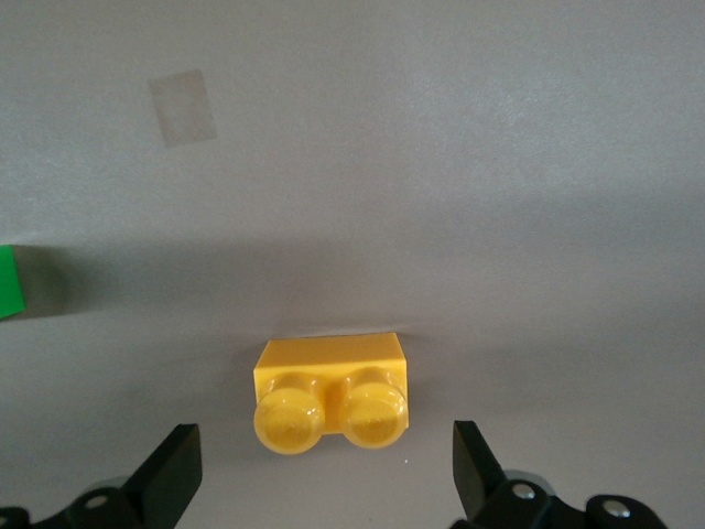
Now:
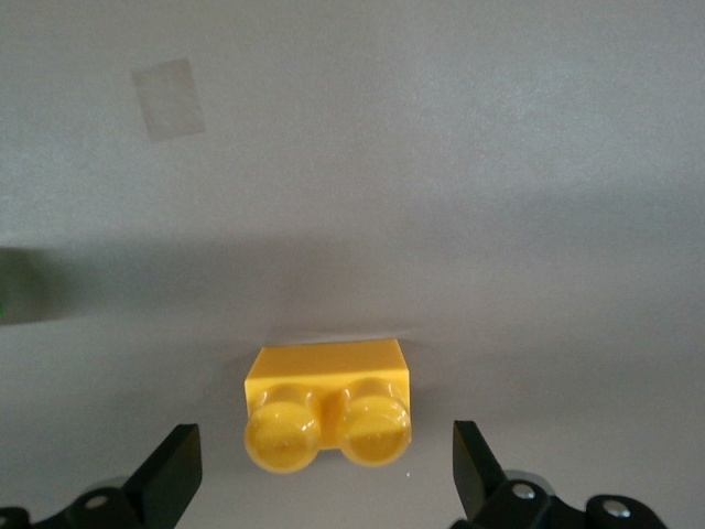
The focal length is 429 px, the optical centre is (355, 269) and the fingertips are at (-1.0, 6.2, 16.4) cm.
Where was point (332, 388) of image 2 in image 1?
[335, 377]
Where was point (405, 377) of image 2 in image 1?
[403, 367]
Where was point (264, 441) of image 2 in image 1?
[272, 424]
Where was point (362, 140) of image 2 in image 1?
[363, 146]
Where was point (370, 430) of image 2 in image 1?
[370, 414]
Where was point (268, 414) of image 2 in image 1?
[275, 400]
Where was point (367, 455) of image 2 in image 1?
[367, 438]
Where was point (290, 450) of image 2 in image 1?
[296, 432]
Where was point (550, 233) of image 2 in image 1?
[539, 233]
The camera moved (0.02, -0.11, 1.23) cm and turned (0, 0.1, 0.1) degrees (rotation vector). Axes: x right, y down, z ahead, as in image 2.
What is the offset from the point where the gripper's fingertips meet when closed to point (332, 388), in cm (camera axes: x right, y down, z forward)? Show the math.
Match in image 1: (335, 377)
Lens distortion: small
Without the rotation = (335, 377) rotated by (0, -0.1, -0.1) degrees = (334, 377)
Parallax in y = 377 - 388 = -11 px
Pixels from centre = 377 - 269 = 108 px
Depth = (focal length · move down - pixels from centre · move ahead) / parallax = (429 · (-0.11) - 108 · 1.23) / (-11) = (-47.19 - 132.84) / (-11) = -180.03 / (-11) = 16.4 cm
Right of the camera = (x - centre x) · depth / focal length = (332 - 355) · 16.4 / 429 = -0.9 cm
Down from the camera = (y - centre y) · depth / focal length = (388 - 269) · 16.4 / 429 = 4.5 cm
Offset = (right, down, depth) - fingertips = (-0.9, 4.5, 16.4) - (-1.0, 6.2, 16.4) = (0.1, -1.7, 0.0) cm
Would closing now pinch that exact spot? maybe
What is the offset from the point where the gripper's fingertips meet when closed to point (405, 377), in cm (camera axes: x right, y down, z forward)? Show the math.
Match in image 1: (403, 367)
Lens distortion: small
Without the rotation = (403, 367) rotated by (0, -0.1, -0.1) degrees = (402, 367)
Parallax in y = 367 - 377 = -10 px
Pixels from centre = 367 - 269 = 98 px
Depth = (focal length · move down - pixels from centre · move ahead) / parallax = (429 · (-0.11) - 98 · 1.23) / (-10) = (-47.19 - 120.54) / (-10) = -167.73 / (-10) = 16.8 cm
Right of the camera = (x - centre x) · depth / focal length = (405 - 355) · 16.8 / 429 = 2.0 cm
Down from the camera = (y - centre y) · depth / focal length = (377 - 269) · 16.8 / 429 = 4.2 cm
Offset = (right, down, depth) - fingertips = (2.0, 4.2, 16.8) - (-1.0, 6.2, 16.4) = (3.0, -2.0, 0.4) cm
Would closing now pinch that exact spot? no
